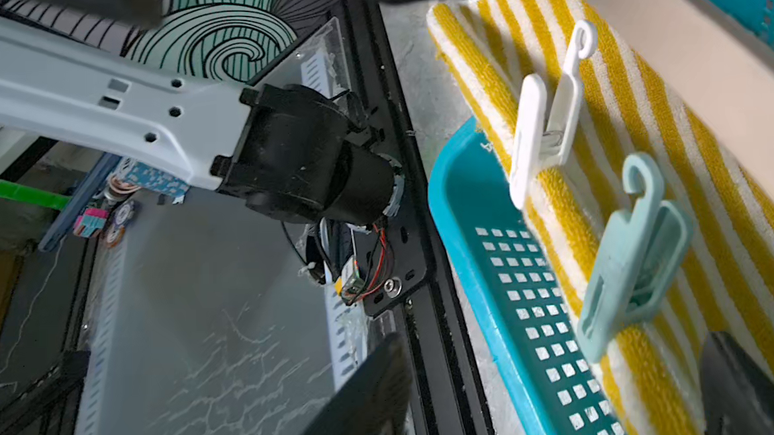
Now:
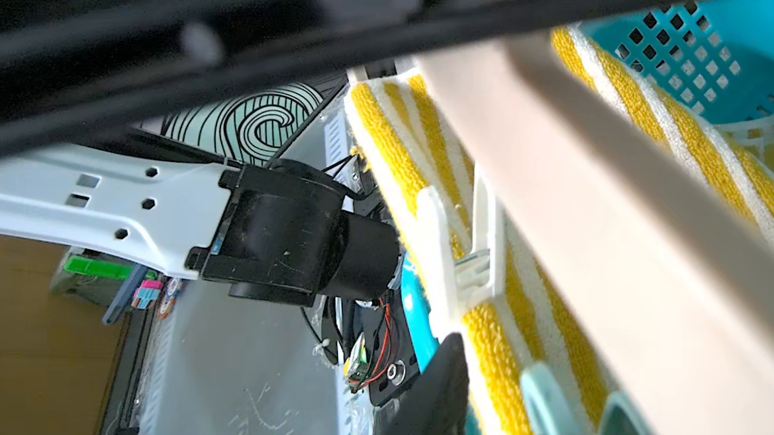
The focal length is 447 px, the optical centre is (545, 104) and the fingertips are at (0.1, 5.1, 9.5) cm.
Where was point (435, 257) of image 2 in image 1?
[529, 126]
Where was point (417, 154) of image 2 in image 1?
[494, 63]
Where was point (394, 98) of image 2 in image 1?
[468, 19]
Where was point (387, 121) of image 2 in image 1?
[468, 35]
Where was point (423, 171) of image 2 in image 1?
[501, 75]
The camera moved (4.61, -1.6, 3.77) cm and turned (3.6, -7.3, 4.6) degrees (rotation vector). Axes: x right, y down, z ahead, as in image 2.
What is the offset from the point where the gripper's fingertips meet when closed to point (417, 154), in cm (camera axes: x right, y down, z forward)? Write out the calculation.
In image 1: (494, 63)
Lens distortion: small
Corrected for the turn = (494, 63) rotated by (-3.6, 7.3, -4.6) degrees = (549, 93)
Shift in x = 549 - 417 = 132 px
Pixels from centre = 549 - 545 = 4 px
Depth = (focal length · move right - pixels from centre · move ahead) / shift = (447 · 4.61 - 4 · 3.77) / 132 = (2060.67 - 15.08) / 132 = 2045.59 / 132 = 15.5 cm
Right of the camera = (x - centre x) · depth / focal length = (417 - 545) · 15.5 / 447 = -4.4 cm
Down from the camera = (y - centre y) · depth / focal length = (154 - 104) · 15.5 / 447 = 1.7 cm
Offset = (right, down, depth) - fingertips = (-4.4, 1.7, 15.5) - (0.1, 5.1, 9.5) = (-4.5, -3.4, 6.0) cm
Between the fingers? no
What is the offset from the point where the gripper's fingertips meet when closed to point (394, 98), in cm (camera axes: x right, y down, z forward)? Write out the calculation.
In image 1: (468, 19)
Lens distortion: small
Corrected for the turn = (468, 19) rotated by (-3.6, 7.3, -4.6) degrees = (521, 53)
Shift in x = 521 - 394 = 127 px
Pixels from centre = 521 - 545 = -24 px
Depth = (focal length · move right - pixels from centre · move ahead) / shift = (447 · 4.61 - (-24) · 3.77) / 127 = (2060.67 - (-90.48)) / 127 = 2151.15 / 127 = 16.9 cm
Right of the camera = (x - centre x) · depth / focal length = (394 - 545) · 16.9 / 447 = -5.7 cm
Down from the camera = (y - centre y) · depth / focal length = (98 - 104) · 16.9 / 447 = -0.2 cm
Offset = (right, down, depth) - fingertips = (-5.7, -0.2, 16.9) - (0.1, 5.1, 9.5) = (-5.8, -5.3, 7.4) cm
Between the fingers? no
